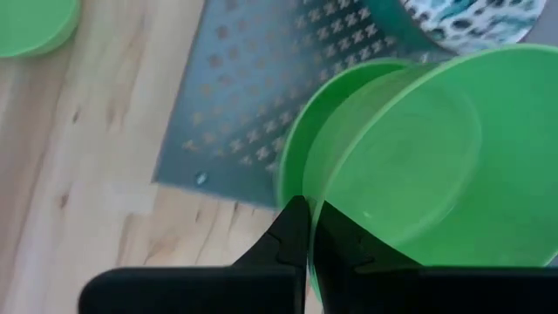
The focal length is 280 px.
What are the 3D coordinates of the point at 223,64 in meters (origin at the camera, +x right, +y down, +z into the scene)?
(-0.031, -0.052, 0.154)

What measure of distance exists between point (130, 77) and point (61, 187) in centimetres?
11.6

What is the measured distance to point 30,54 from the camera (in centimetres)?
22.5

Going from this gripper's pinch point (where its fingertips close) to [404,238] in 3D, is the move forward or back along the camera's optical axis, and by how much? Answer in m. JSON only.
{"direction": "forward", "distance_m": 0.043}

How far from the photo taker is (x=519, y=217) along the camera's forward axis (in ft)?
0.439

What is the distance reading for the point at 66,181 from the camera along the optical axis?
25.0cm

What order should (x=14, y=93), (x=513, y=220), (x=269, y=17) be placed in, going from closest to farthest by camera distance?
(x=513, y=220) → (x=269, y=17) → (x=14, y=93)

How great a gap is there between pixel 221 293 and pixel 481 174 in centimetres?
15.5

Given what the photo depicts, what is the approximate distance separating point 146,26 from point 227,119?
17.3cm

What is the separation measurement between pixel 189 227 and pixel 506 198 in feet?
0.848

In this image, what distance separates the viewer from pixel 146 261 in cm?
27.7

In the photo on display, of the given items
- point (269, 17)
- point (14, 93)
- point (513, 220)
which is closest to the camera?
point (513, 220)

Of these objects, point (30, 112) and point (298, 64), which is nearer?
point (298, 64)

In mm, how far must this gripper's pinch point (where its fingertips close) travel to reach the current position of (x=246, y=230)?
212

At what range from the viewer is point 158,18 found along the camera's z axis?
0.862ft

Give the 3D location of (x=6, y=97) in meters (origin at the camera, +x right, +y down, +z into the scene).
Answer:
(-0.228, -0.052, 0.232)

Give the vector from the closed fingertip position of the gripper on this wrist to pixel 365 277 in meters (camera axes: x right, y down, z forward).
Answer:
(0.005, 0.003, -0.057)

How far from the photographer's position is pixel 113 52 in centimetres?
25.4

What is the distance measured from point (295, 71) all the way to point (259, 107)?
0.101ft

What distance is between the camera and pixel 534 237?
0.129 m

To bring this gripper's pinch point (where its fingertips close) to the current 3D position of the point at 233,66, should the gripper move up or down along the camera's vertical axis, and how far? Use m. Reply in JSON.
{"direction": "up", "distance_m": 0.070}

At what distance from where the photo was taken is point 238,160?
0.161 metres

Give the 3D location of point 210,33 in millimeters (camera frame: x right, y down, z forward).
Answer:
(-38, -68, 151)

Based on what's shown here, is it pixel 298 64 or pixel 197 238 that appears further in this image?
pixel 197 238

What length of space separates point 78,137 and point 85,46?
0.263ft

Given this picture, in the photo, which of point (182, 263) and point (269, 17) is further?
point (182, 263)

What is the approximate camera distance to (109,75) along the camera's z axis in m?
0.254
